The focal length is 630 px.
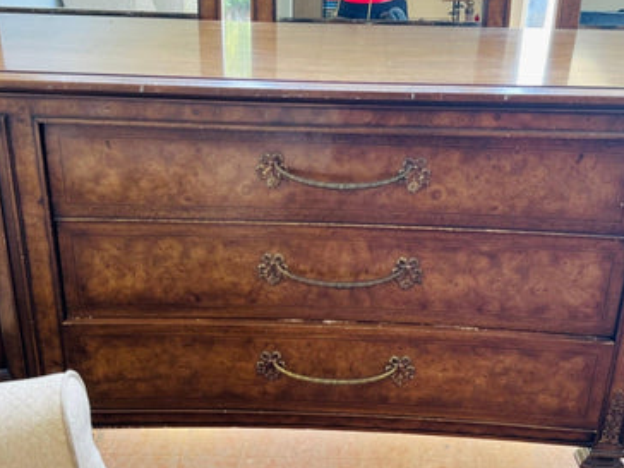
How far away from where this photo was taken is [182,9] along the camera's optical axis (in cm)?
148

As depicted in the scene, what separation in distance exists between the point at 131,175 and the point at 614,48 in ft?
3.11

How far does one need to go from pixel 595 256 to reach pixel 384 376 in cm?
38

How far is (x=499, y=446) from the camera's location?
1.44 meters

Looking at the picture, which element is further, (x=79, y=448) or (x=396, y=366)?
(x=396, y=366)

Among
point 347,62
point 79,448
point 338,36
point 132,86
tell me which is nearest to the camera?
point 79,448

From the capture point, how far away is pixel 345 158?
909 millimetres

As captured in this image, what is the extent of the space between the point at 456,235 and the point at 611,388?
14.9 inches

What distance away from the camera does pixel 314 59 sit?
1.05 metres

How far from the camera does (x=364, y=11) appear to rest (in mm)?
1500

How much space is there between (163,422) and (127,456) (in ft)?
1.27

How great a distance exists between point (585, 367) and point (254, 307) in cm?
54

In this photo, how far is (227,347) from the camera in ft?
3.40

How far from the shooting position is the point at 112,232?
96 cm

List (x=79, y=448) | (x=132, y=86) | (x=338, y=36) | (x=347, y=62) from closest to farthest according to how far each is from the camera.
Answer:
(x=79, y=448), (x=132, y=86), (x=347, y=62), (x=338, y=36)

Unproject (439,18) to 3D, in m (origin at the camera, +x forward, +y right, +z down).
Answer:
(1.50, 0.31, -0.52)

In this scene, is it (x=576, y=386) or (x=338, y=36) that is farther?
(x=338, y=36)

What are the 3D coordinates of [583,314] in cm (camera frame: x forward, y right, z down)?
(99, 43, 13)

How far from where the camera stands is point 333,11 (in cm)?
150

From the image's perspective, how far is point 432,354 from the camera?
3.38ft

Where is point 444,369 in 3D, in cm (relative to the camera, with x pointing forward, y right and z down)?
(104, 22, 22)

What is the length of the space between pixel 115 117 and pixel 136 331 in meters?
0.35

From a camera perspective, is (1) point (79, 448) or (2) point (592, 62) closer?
(1) point (79, 448)
